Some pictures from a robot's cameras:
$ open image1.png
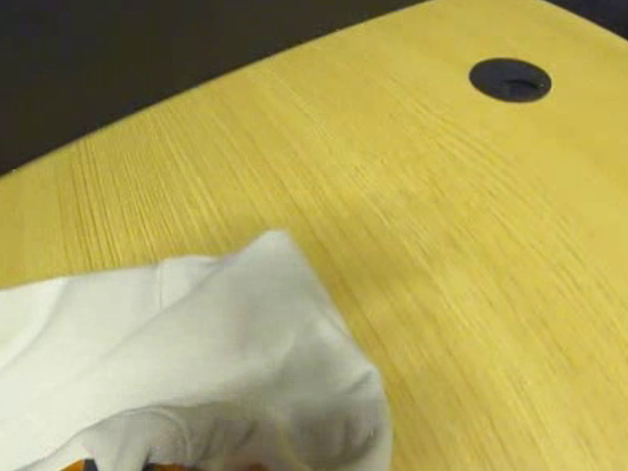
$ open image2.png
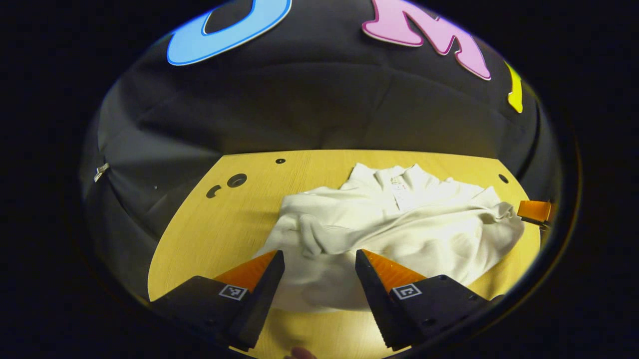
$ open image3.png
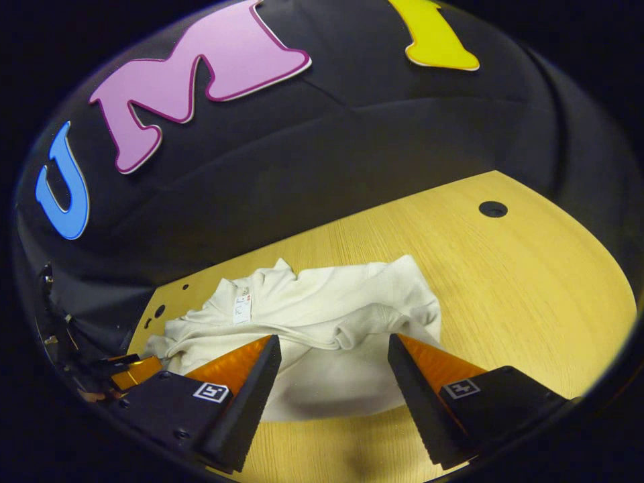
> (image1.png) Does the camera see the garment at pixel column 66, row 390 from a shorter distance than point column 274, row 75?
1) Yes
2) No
1)
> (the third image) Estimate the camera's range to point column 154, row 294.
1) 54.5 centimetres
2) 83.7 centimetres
1)
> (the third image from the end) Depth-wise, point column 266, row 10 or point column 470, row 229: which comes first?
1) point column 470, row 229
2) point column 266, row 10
1)
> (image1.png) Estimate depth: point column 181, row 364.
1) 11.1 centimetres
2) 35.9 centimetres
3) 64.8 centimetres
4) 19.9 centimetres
4)
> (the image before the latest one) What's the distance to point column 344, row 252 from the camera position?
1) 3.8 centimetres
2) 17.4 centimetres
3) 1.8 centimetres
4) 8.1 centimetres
2)
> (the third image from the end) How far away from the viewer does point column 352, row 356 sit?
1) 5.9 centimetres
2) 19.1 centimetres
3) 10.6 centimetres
2)
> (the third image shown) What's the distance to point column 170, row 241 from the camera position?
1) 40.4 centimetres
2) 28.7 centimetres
1)
